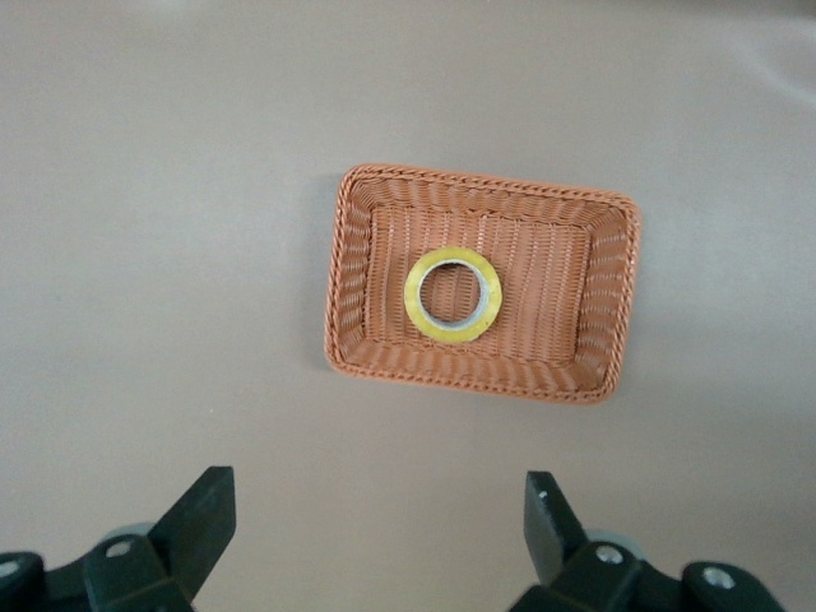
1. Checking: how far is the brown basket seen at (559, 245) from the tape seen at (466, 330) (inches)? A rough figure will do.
Estimated: 6 in.
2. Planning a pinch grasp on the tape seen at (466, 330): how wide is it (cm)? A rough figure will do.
roughly 11 cm
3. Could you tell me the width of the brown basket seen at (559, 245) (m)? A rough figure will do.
Around 0.34 m across.
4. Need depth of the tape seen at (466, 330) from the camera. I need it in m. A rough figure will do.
0.60 m from the camera.
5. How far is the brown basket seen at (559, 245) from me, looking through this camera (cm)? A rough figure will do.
Roughly 61 cm.
